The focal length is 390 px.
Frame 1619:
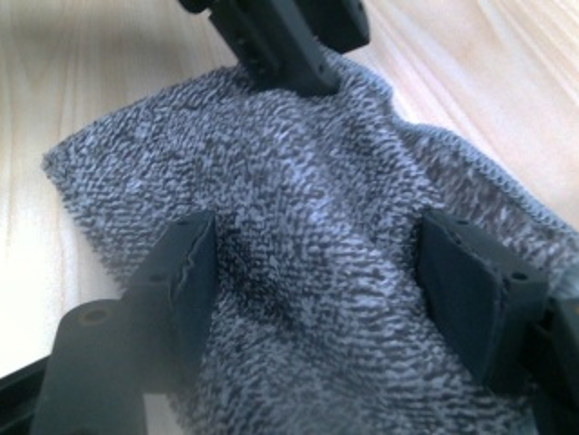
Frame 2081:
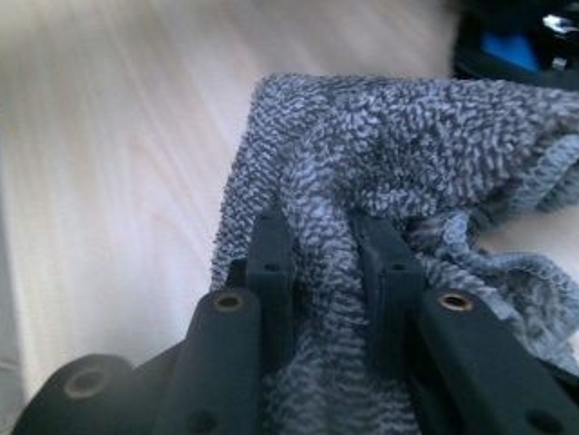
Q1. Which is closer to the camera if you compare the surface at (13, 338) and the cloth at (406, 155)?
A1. the cloth at (406, 155)

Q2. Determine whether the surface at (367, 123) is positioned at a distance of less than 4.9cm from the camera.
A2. no

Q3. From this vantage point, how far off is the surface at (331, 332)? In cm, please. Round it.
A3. 8cm

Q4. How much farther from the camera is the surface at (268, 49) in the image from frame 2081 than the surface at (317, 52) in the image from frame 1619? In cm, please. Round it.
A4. 6cm

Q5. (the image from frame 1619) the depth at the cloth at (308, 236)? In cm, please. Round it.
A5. 8cm

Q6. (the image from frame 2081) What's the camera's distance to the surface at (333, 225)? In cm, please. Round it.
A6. 9cm

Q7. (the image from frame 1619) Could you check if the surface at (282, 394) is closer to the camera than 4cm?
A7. no

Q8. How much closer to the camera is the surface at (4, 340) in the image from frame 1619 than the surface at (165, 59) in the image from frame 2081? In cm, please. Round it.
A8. 8cm

